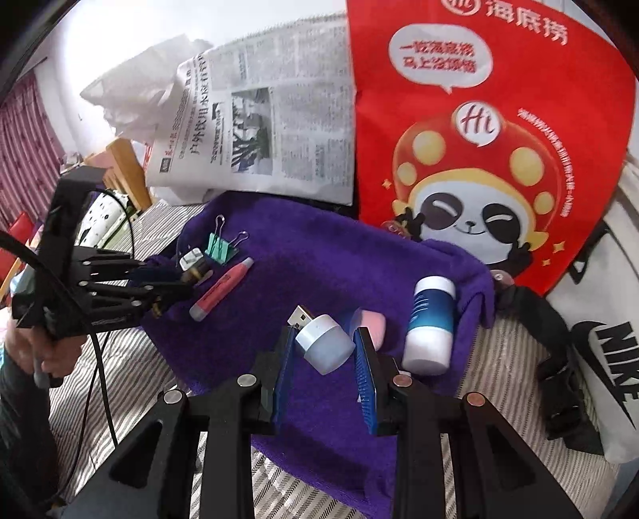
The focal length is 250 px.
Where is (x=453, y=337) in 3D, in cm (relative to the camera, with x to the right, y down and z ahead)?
(9.9, 5.0, 16.4)

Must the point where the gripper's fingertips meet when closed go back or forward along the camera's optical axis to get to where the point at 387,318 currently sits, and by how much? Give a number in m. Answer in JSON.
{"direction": "forward", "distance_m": 0.076}

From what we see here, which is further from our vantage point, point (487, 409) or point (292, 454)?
point (292, 454)

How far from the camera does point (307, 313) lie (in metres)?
0.116

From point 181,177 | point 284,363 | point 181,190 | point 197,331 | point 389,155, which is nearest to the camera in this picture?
point 284,363

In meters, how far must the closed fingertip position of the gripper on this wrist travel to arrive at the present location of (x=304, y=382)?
0.072

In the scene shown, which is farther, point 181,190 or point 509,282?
point 181,190

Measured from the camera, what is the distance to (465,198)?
0.169 meters

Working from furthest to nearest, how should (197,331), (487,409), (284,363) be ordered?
(197,331), (284,363), (487,409)

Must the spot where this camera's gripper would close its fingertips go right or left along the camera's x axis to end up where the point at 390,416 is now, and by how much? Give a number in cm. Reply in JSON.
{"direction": "right", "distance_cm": 1.9}

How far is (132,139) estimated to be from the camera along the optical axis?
0.226 m

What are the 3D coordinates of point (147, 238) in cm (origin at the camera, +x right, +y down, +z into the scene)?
(-31.0, -5.7, 34.3)

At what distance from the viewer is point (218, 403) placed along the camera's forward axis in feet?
0.197

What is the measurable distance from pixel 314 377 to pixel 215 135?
0.965ft

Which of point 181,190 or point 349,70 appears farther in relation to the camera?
point 181,190

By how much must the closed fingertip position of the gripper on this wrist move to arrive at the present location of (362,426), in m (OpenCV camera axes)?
(0.026, 0.076, 0.022)

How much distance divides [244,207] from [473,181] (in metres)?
0.267

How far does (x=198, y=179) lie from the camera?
0.258 m

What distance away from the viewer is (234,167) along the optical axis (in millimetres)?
267

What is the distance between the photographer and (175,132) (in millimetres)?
237

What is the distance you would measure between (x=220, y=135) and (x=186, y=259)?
0.517ft

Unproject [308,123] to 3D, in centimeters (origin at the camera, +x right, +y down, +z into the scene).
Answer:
(-1.5, -14.2, 20.4)

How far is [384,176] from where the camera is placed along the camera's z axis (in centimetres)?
20.4

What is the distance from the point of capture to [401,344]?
0.188 meters

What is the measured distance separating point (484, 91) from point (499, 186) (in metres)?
0.073

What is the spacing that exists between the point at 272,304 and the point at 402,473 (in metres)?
0.199

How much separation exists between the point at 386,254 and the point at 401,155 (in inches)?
3.69
